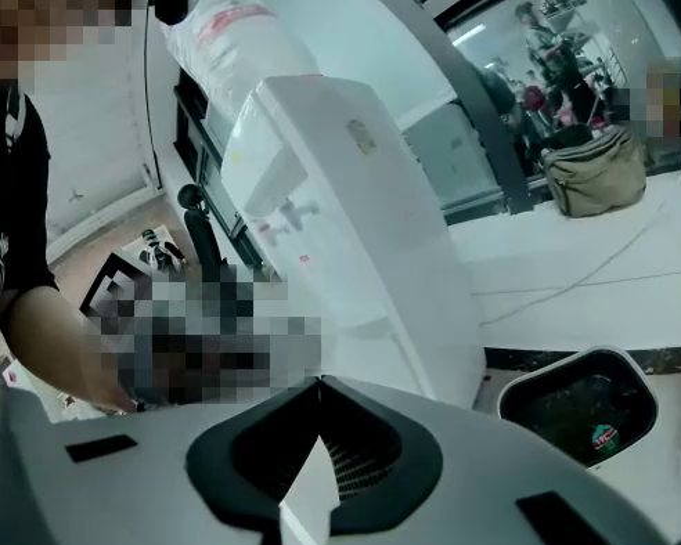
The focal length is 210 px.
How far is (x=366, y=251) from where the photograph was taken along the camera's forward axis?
27.5cm

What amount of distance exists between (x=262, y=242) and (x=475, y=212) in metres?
0.70

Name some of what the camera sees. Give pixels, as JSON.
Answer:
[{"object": "water dispenser", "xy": [350, 228]}]

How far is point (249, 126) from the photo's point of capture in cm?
26.3

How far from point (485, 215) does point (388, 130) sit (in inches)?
19.28

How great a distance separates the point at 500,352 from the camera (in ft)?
1.73

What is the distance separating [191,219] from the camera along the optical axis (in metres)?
0.93

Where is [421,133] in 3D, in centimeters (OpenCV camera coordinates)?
(35.0, -58.3, 76.9)

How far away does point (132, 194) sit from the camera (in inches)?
83.17

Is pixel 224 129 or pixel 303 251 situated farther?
pixel 224 129

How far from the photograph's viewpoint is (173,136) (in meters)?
1.88

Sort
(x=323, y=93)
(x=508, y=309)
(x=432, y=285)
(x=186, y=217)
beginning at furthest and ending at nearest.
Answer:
(x=186, y=217), (x=508, y=309), (x=432, y=285), (x=323, y=93)

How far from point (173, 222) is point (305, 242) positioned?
11.589ft

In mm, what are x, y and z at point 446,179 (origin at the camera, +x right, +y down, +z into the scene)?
(462, -401, 823)

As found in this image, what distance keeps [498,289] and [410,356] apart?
0.32m

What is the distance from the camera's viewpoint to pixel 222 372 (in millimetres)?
116

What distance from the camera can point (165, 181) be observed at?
7.406 ft

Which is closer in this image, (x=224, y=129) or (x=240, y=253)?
(x=224, y=129)
